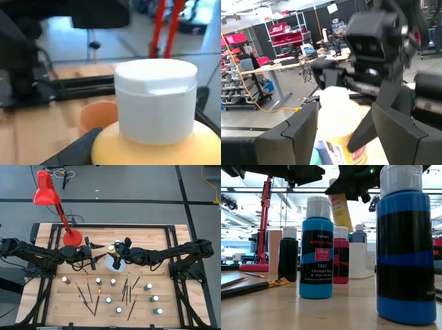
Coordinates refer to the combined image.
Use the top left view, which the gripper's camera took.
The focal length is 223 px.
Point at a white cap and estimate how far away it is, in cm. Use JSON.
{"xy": [155, 97], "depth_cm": 6.7}
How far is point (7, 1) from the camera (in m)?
0.139
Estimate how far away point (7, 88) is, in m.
0.503
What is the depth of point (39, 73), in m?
0.535
